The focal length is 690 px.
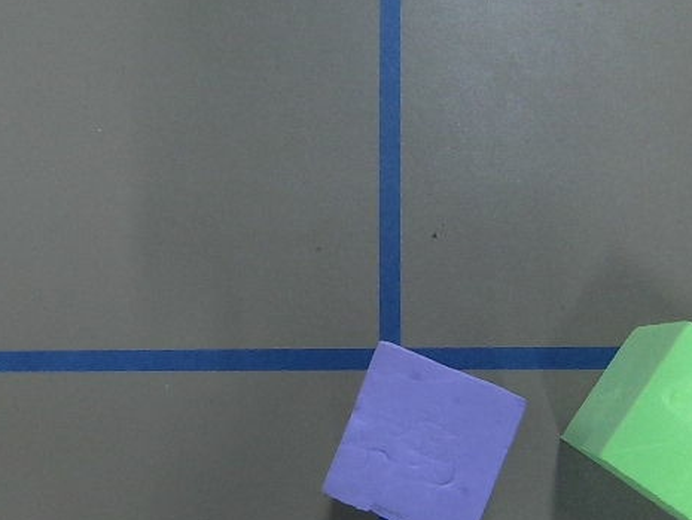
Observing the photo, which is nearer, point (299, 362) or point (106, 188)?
point (299, 362)

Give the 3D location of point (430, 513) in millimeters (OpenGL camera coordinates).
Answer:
(33, -98, -263)

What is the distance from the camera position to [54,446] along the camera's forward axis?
34.1 cm

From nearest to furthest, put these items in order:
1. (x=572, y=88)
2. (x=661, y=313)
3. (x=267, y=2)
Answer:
1. (x=661, y=313)
2. (x=572, y=88)
3. (x=267, y=2)

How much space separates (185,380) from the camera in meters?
0.340

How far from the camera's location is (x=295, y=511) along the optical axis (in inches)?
12.79

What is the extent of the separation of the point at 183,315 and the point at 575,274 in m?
0.194

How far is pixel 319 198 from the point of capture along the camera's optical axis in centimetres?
34.8

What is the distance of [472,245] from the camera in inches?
13.28

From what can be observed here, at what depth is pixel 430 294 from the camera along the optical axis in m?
0.335

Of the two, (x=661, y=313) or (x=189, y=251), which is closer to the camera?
(x=661, y=313)

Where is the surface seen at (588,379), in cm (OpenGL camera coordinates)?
(11.5, -5.7, -32.1)

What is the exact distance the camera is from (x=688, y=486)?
0.253m

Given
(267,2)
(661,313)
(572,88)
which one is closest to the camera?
(661,313)

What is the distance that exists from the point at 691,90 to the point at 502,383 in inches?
6.81

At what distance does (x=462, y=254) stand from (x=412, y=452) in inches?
4.31

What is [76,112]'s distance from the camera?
36.7 cm

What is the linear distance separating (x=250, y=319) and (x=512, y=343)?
0.129 m

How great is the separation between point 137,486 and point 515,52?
0.286 m

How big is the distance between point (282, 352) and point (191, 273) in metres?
0.061

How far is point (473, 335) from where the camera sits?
33.0 centimetres

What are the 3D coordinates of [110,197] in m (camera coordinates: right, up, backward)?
(-0.121, 0.032, -0.358)
